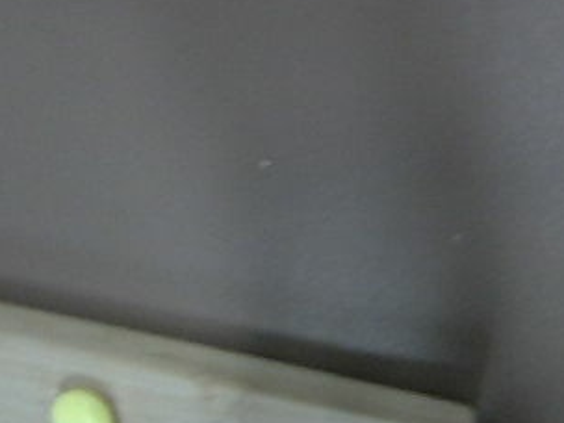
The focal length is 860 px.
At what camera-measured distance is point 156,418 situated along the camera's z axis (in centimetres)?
32.9

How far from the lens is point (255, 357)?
31.5 cm

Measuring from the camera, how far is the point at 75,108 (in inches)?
11.15

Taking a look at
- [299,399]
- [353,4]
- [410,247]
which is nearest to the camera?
[353,4]

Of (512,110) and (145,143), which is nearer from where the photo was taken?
(512,110)

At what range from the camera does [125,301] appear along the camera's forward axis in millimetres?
318

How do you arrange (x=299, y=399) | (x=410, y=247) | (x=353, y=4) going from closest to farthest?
(x=353, y=4) → (x=410, y=247) → (x=299, y=399)

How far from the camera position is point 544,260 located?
0.883 ft

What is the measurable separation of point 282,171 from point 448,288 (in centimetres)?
6.7

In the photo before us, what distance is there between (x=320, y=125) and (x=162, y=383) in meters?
0.120

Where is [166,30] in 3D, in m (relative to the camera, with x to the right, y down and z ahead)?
(-0.036, -0.055, 0.261)

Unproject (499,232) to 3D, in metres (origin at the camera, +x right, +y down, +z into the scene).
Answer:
(0.068, 0.007, 0.268)

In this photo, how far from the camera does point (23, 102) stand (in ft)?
0.942

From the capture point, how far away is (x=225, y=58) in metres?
0.261

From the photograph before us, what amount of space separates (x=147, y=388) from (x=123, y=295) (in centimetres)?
3.6

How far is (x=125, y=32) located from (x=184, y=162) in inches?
1.82

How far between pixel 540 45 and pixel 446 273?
8.3 centimetres

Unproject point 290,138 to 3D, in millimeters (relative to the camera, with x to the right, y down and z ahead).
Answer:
(3, -23, 269)

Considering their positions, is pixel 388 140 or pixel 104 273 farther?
pixel 104 273

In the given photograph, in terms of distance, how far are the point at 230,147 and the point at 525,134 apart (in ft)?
0.303

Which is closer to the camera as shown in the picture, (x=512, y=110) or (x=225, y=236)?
(x=512, y=110)

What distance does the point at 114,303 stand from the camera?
1.050 feet

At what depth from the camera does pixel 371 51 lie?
0.248 m
